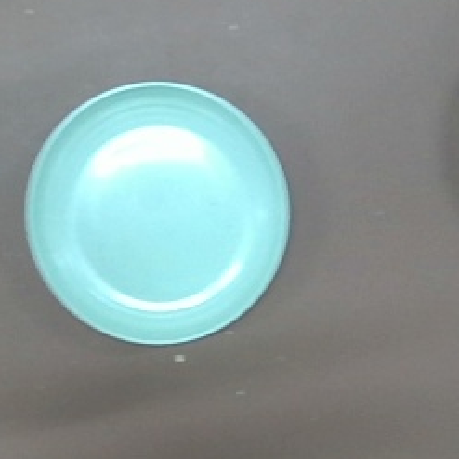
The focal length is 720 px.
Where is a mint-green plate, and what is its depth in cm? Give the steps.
Position in the image: (157, 192)
Edges: (26, 212), (288, 212)
Apparent size = 288 - 26 = 262 px
Physical size ≈ 20.1 cm
Depth = focal length × physical size / apparent size = 720 × 20.1 / 262 = 55.2 cm
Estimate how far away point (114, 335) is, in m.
0.568
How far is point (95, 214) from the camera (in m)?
0.565
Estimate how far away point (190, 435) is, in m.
0.603
